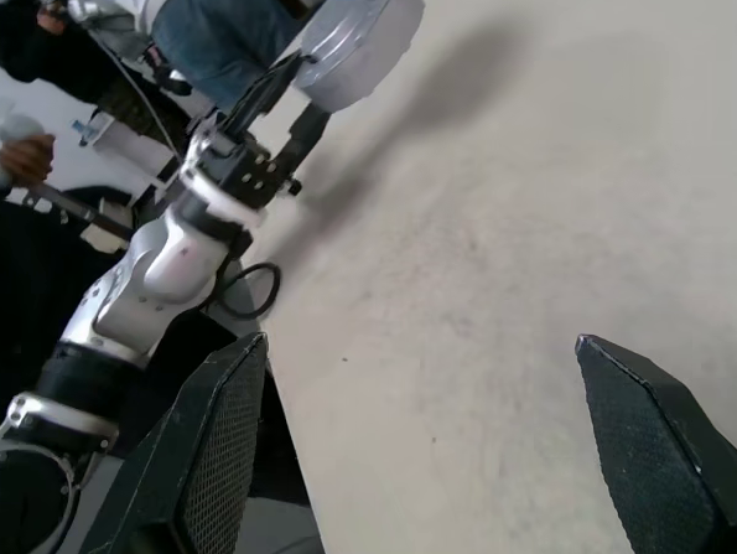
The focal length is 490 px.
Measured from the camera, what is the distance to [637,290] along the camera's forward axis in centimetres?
18.1

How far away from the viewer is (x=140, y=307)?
0.33 metres

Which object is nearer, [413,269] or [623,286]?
[623,286]

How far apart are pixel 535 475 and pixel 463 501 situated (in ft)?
0.10

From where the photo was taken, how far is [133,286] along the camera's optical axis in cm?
32.3

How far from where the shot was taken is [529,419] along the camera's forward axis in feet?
0.61

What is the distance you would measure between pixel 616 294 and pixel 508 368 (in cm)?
5.2

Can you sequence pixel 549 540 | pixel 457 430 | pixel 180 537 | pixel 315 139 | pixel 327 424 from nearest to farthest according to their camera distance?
pixel 180 537 → pixel 549 540 → pixel 457 430 → pixel 327 424 → pixel 315 139

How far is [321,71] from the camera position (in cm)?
27.9

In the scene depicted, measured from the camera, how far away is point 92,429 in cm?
32.0

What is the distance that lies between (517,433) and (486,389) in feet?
0.08

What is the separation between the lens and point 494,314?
22.2cm

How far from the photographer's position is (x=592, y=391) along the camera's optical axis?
3.78 inches

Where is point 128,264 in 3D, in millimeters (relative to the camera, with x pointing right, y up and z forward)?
(-163, 9, 327)

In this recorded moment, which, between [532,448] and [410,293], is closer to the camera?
[532,448]

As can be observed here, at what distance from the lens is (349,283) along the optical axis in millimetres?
312

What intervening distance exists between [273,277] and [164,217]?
0.308 feet

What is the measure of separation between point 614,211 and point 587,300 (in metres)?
0.04

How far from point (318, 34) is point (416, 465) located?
0.24 metres

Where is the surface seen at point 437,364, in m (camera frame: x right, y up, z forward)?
(0.033, -0.042, 0.231)

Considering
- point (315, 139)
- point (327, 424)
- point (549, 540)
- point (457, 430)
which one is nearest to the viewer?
point (549, 540)

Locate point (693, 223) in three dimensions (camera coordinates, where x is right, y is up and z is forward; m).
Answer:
(0.121, 0.020, 0.179)

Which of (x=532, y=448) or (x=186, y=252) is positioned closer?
(x=532, y=448)
